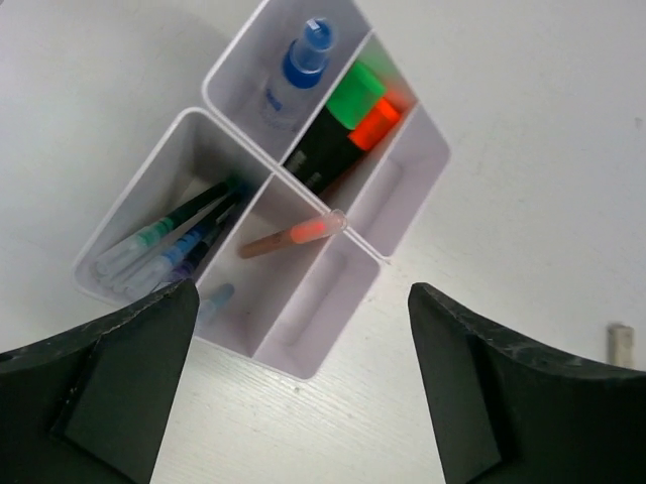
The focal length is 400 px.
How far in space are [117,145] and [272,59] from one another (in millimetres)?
139

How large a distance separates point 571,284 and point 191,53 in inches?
16.09

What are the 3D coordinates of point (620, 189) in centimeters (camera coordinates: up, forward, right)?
(5.8, 40.2, 31.3)

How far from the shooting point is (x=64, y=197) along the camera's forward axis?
0.285 m

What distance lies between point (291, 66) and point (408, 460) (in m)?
0.341

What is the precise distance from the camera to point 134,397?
10.2cm

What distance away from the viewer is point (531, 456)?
0.068 meters

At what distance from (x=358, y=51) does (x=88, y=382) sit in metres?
0.202

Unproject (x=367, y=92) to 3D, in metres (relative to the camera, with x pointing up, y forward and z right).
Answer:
(0.094, 0.242, 0.032)

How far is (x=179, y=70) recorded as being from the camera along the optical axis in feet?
0.984

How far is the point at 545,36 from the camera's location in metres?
0.375

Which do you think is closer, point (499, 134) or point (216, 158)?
point (216, 158)

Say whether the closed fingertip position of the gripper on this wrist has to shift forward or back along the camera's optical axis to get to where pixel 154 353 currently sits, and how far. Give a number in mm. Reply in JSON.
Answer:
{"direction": "back", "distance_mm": 36}

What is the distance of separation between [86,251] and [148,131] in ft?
0.521

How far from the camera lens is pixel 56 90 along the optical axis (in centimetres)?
28.1

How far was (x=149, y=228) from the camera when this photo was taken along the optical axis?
21.2 cm

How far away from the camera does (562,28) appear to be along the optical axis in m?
0.379

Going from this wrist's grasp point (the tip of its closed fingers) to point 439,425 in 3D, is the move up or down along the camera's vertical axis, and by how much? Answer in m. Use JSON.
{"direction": "down", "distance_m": 0.035}

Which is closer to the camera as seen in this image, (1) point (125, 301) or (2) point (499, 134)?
(1) point (125, 301)

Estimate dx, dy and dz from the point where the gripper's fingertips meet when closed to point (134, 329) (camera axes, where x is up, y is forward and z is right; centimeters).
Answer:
(-0.5, -4.9, -4.1)

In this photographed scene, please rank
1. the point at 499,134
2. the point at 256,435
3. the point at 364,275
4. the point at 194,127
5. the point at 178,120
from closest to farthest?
the point at 178,120 → the point at 194,127 → the point at 364,275 → the point at 256,435 → the point at 499,134

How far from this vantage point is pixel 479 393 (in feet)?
0.283

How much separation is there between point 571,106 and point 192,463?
1.554 ft

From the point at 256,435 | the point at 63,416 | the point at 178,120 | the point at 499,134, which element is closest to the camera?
the point at 63,416

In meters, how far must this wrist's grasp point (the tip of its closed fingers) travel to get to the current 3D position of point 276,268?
0.172

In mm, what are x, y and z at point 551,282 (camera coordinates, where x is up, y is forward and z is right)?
(-36, 387, 233)

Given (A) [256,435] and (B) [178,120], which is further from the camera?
(A) [256,435]
